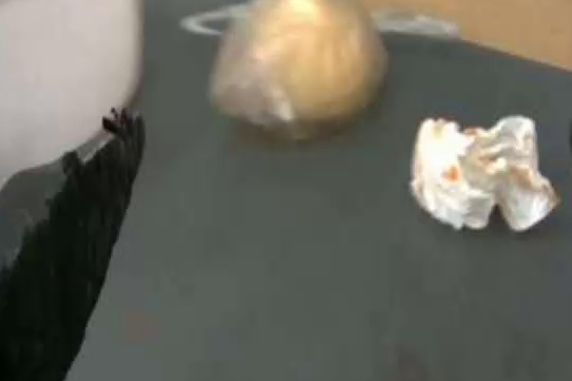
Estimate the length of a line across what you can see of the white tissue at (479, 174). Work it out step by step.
Physical size: about 6.3 cm
Edges: (411, 176), (538, 173)
Size in the image = sqrt((538 - 411)^2 + (176 - 173)^2) = 127 px
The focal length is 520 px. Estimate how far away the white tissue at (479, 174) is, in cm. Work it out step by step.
Distance = focal length * physical size / size in the image = 520 * 6.3 / 127 = 25.8 cm
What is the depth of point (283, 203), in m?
0.283
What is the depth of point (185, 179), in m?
0.297
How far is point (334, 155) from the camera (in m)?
0.310
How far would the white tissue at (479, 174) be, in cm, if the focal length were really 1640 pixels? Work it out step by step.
Distance = focal length * physical size / size in the image = 1640 * 6.3 / 127 = 81.4 cm
